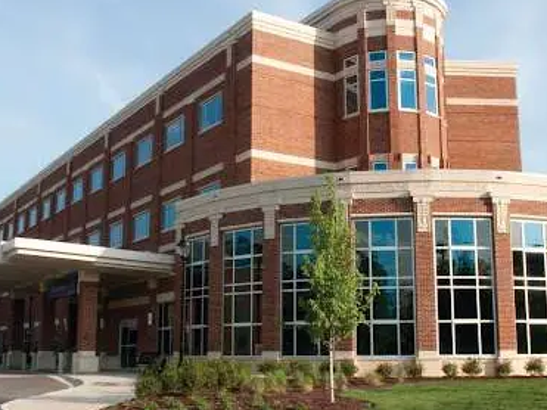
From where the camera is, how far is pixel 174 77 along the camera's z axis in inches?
1680

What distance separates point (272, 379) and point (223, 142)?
18352 millimetres

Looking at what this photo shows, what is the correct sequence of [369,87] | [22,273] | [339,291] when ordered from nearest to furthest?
[339,291] < [369,87] < [22,273]

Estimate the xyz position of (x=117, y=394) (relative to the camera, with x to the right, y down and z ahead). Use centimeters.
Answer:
(-433, 525, 2278)

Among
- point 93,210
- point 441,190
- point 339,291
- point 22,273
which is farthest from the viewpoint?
point 93,210

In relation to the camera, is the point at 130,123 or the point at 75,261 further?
the point at 130,123

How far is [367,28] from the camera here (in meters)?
36.5

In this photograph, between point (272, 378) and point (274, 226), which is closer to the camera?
point (272, 378)

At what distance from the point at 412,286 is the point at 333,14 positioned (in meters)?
16.7

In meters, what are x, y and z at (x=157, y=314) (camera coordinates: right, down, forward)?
(-5.48, 5.17, 38.73)

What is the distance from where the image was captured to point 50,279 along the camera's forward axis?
4461cm

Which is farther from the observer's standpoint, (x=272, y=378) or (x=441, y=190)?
(x=441, y=190)

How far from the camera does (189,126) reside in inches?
1599

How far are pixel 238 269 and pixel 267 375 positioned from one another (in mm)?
7994

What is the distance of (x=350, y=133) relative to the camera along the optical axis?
36798 mm

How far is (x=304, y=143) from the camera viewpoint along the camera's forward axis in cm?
3668

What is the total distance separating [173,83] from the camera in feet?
141

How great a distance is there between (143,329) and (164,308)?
9.28ft

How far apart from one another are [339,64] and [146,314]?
49.9 feet

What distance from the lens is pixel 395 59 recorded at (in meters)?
35.9

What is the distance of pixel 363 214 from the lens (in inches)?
1052

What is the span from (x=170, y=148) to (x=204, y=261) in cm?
1277

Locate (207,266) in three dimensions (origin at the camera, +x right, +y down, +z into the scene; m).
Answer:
(-2.50, 2.30, 30.98)
